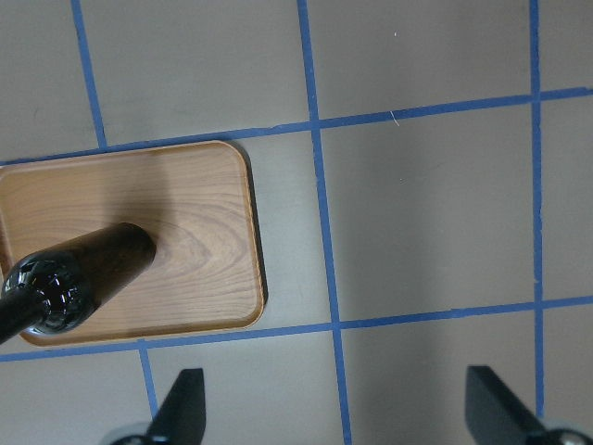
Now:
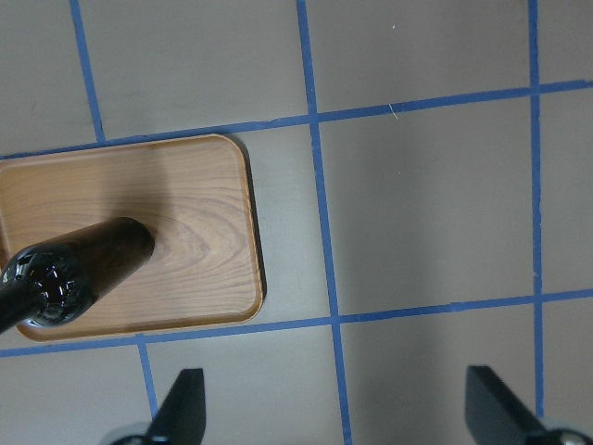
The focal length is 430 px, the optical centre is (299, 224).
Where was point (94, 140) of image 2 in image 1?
[96, 146]
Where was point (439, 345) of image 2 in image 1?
[440, 351]
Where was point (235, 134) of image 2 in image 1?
[237, 141]
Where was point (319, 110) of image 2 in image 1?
[320, 117]
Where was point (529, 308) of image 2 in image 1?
[530, 314]
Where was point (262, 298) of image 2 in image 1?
[263, 304]
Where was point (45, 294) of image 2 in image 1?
[47, 302]
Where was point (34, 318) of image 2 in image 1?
[37, 326]
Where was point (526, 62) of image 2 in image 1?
[527, 70]
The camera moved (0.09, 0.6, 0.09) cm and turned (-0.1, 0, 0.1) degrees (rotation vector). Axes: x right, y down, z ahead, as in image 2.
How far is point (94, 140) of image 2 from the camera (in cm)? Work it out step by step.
Same point in image 1: (96, 146)
Lens distortion: small
Corrected for the turn = (96, 146) rotated by (0.1, 0, -0.1) degrees = (96, 146)
Parallax in y = 146 - 140 = 6 px, too small to triangulate
Depth by eye ≈ 49.0 cm
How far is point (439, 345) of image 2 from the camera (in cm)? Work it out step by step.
Same point in image 1: (440, 351)
Lens distortion: small
Corrected for the turn = (440, 351) rotated by (0.1, 0, -0.1) degrees = (440, 350)
Parallax in y = 350 - 345 = 5 px, too small to triangulate
Depth by eye ≈ 52.4 cm
